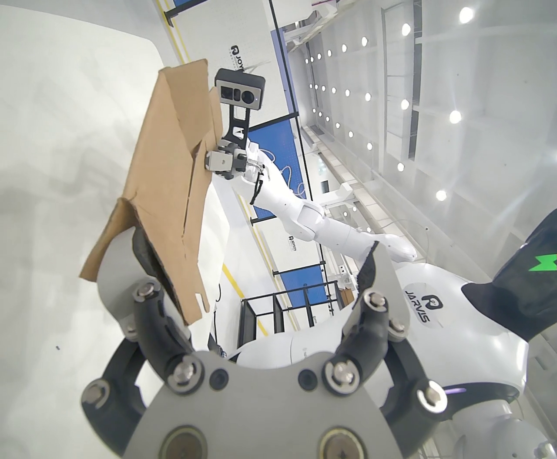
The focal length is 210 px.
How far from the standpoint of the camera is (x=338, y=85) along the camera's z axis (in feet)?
17.450

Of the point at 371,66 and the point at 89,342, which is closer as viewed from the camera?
the point at 89,342

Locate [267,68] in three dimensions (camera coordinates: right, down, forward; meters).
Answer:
(0.020, -1.961, 2.407)

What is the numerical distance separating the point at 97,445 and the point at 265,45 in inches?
124.73

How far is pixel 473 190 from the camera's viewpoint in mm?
2915

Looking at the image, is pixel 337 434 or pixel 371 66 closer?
pixel 337 434

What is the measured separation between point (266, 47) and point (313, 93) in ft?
14.210

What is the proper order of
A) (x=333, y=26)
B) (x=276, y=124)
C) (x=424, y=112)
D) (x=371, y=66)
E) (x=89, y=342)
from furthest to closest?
(x=333, y=26), (x=371, y=66), (x=424, y=112), (x=276, y=124), (x=89, y=342)

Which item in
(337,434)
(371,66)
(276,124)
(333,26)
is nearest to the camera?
(337,434)

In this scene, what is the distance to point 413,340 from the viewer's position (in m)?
0.365

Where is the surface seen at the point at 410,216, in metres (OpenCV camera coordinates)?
(3.059, -0.358, 4.333)

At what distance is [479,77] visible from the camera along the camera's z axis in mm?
2279

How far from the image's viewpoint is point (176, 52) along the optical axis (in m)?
2.215

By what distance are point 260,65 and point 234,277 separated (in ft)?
8.213

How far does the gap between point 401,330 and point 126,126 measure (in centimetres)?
45.8

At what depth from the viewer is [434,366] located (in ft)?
1.099

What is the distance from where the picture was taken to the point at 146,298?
0.075 metres

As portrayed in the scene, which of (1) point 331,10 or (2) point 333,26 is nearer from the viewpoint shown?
(1) point 331,10

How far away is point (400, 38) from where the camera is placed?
3.149 metres

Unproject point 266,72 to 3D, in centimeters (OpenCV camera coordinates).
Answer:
(1.0, -192.9, 243.7)

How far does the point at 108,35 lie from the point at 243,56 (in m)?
2.639

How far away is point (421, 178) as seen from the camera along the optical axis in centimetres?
382.8

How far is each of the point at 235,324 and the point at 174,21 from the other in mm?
3382
